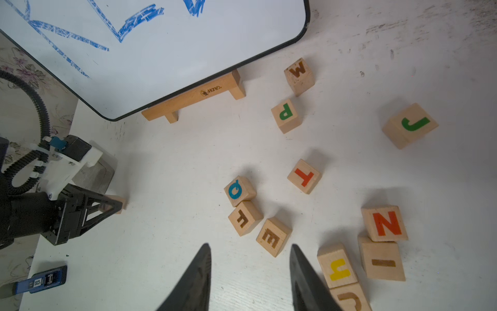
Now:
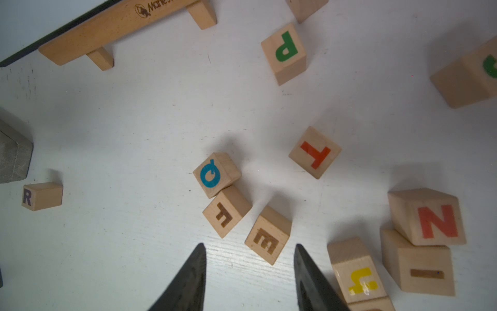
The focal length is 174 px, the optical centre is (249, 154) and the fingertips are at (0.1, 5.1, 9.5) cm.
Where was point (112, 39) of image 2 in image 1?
[184, 107]
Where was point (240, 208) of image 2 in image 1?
[254, 214]
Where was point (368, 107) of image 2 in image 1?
[343, 148]
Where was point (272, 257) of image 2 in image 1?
[275, 250]
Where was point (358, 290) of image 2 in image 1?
[336, 277]
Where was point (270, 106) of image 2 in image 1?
[277, 147]
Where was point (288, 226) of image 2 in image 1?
[288, 231]
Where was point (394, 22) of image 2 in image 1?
[355, 96]
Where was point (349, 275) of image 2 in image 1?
[329, 265]
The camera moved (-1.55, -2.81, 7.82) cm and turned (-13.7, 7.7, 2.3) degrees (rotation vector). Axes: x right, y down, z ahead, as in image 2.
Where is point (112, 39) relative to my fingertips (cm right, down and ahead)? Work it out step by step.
Same point in image 1: (184, 107)
Lens distortion: small
With the camera's turn undone = (184, 107) rotated by (13.7, -7.7, -2.3) degrees = (144, 57)
Shift in x = 144 - 112 = 32 px
Pixels from centre = 144 - 249 = -105 px
Depth = (focal length * move right - pixels from centre * move ahead) / shift = (174 * (-1.55) - (-105) * 7.82) / 32 = (-269.7 - (-821.1)) / 32 = 551.4 / 32 = 17.2 cm
Right of the camera: about -13.6 cm
Down from the camera: about -10.6 cm
Offset = (right, down, depth) - fingertips = (-13.6, -10.6, 17.2) - (0.1, 5.1, 9.5) = (-13.7, -15.7, 7.7) cm
Between the fingers? no
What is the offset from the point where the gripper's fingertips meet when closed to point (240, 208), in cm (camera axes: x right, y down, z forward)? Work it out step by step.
Same point in image 1: (254, 214)
Lens distortion: small
With the camera's turn undone = (254, 214) rotated by (13.7, -7.7, -2.3) degrees = (232, 171)
Shift in y = 171 - 208 = -37 px
Pixels from centre = 171 - 154 = 17 px
Depth = (focal length * move down - pixels from centre * move ahead) / shift = (174 * (-2.81) - 17 * 7.82) / (-37) = (-488.94 - 132.94) / (-37) = -621.88 / (-37) = 16.8 cm
Right of the camera: about -0.9 cm
Down from the camera: about 4.8 cm
Offset = (right, down, depth) - fingertips = (-0.9, 4.8, 16.8) - (0.1, 5.1, 9.5) = (-1.0, -0.3, 7.3) cm
Between the fingers? no
